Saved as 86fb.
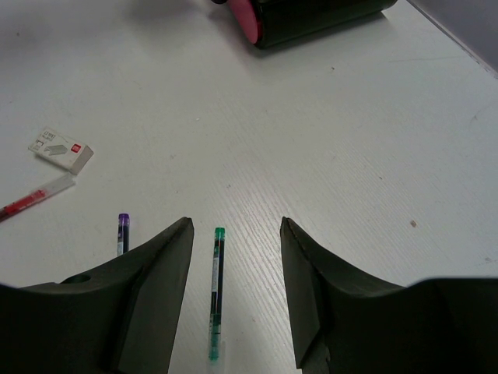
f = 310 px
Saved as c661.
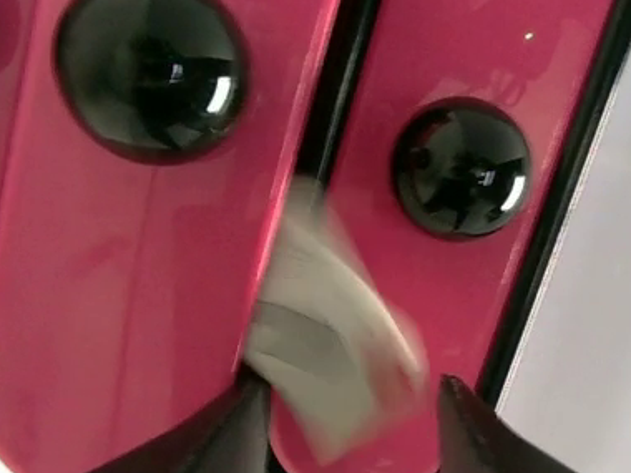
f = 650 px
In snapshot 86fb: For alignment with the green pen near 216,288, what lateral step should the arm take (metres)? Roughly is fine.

0.02 left

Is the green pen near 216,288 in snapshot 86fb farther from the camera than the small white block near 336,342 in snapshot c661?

Yes.

